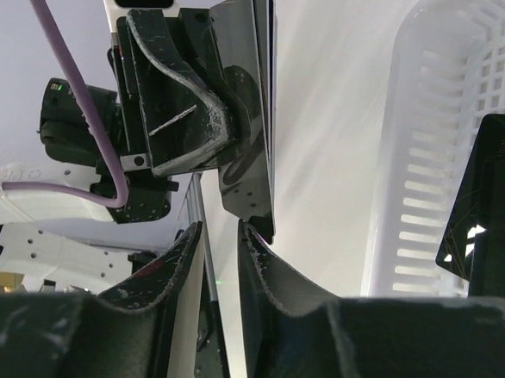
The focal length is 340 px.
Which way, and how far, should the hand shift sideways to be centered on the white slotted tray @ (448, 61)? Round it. For the white slotted tray @ (448, 61): 13 centimeters to the right.
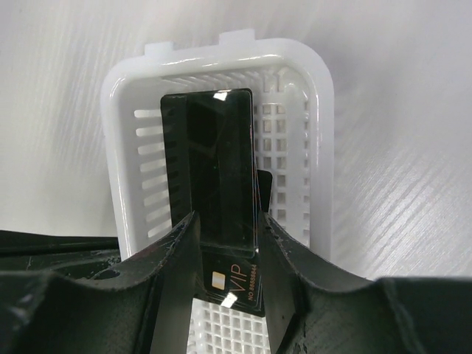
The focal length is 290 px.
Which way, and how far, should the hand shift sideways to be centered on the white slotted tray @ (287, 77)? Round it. For the white slotted tray @ (287, 77): 3 centimeters to the right.
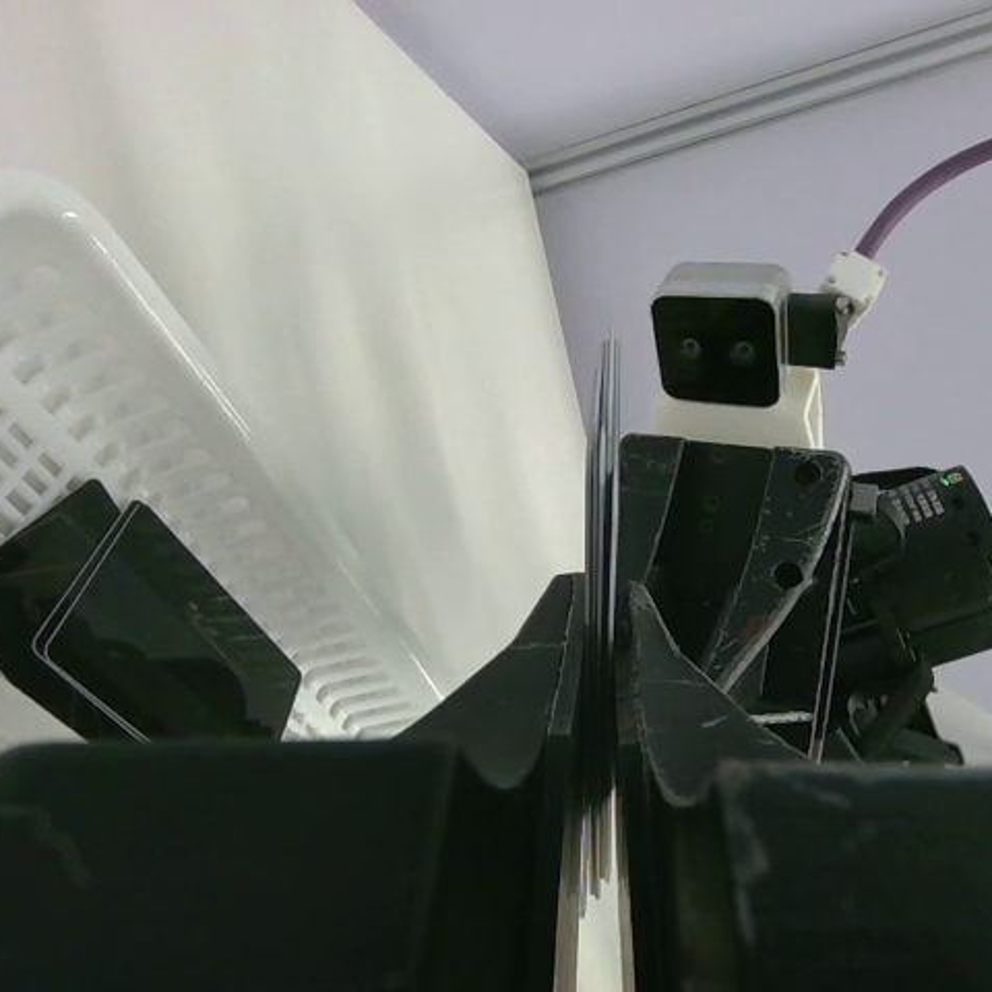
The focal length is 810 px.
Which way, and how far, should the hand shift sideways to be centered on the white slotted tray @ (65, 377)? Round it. For the white slotted tray @ (65, 377): 14 centimeters to the left.
